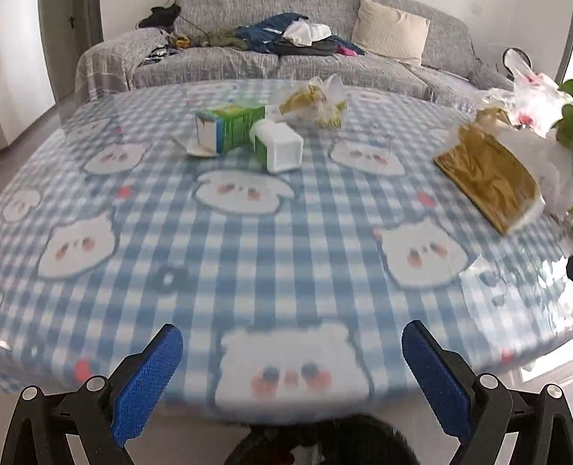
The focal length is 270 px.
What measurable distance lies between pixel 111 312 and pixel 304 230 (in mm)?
178

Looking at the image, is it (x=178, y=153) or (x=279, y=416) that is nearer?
(x=279, y=416)

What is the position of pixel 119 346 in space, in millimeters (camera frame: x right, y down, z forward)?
(-120, 79, 157)

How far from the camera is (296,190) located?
280 millimetres

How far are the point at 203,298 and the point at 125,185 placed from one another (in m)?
0.185

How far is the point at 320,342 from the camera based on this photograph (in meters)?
0.175

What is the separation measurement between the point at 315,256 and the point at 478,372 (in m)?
0.174

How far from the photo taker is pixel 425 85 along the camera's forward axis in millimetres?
988

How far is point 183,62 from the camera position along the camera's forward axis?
0.896m

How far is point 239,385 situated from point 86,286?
0.155 meters

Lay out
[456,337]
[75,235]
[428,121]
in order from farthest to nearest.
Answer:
[428,121] → [75,235] → [456,337]

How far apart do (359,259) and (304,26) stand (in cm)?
130.0

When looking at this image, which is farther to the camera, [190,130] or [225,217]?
[190,130]

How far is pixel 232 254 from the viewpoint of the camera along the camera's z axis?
8.67 inches

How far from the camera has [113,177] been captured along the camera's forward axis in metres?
0.287

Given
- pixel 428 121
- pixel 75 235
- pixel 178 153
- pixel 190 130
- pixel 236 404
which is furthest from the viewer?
pixel 428 121

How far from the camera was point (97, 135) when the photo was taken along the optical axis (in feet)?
1.214

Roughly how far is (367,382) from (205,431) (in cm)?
51.0

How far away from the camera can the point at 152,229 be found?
234 millimetres

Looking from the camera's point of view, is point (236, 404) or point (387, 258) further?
point (387, 258)

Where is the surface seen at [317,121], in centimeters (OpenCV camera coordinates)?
(3.9, -14.7, 33.8)

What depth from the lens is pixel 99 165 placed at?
30.6cm

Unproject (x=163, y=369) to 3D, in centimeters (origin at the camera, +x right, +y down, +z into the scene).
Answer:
(-4.6, 5.0, 8.6)
